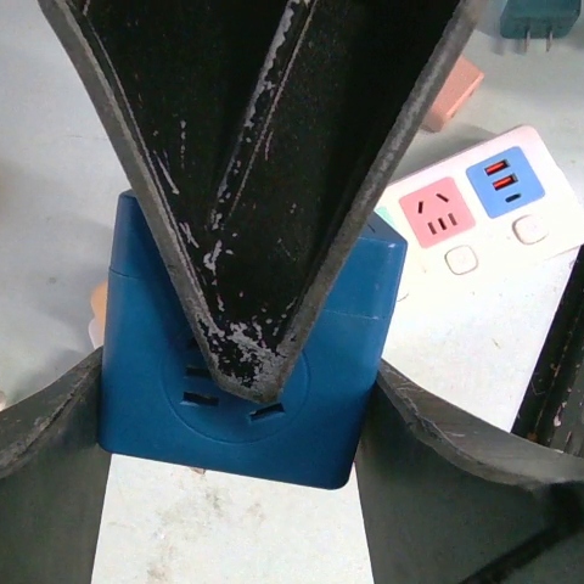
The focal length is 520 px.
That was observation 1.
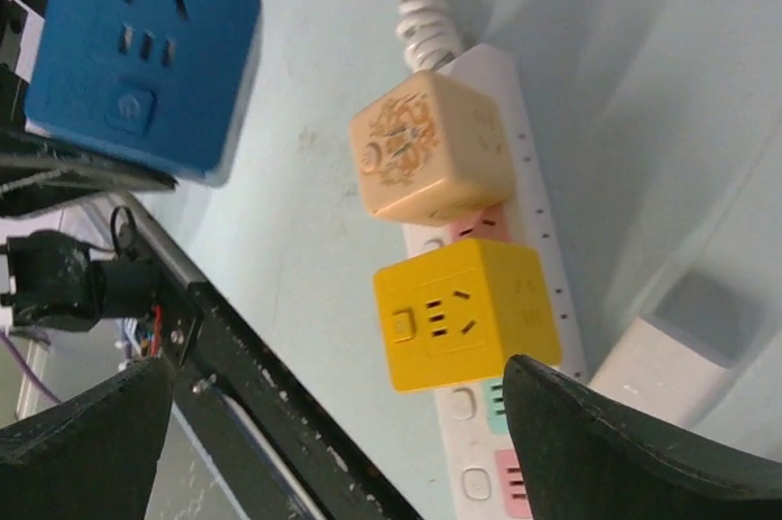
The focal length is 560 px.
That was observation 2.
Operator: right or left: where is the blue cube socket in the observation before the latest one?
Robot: right
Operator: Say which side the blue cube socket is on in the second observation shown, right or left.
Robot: left
